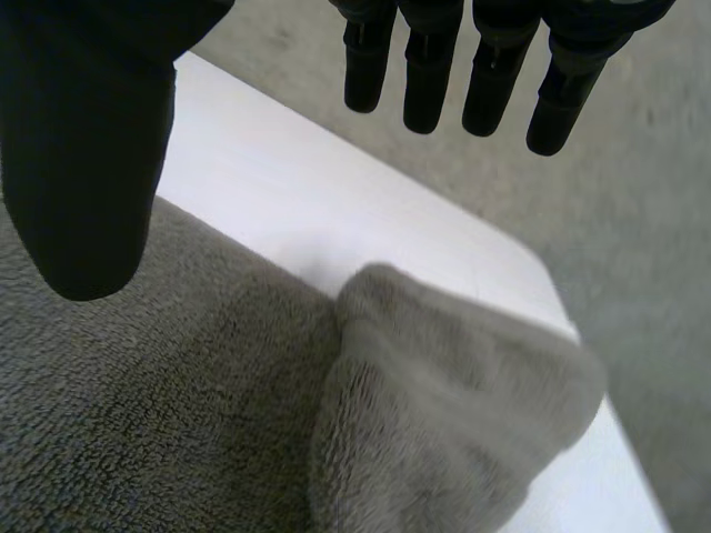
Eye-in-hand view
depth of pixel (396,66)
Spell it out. Fifty-three centimetres
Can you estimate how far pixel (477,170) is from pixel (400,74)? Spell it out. Sixteen centimetres
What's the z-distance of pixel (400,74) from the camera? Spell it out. Fifty-four centimetres
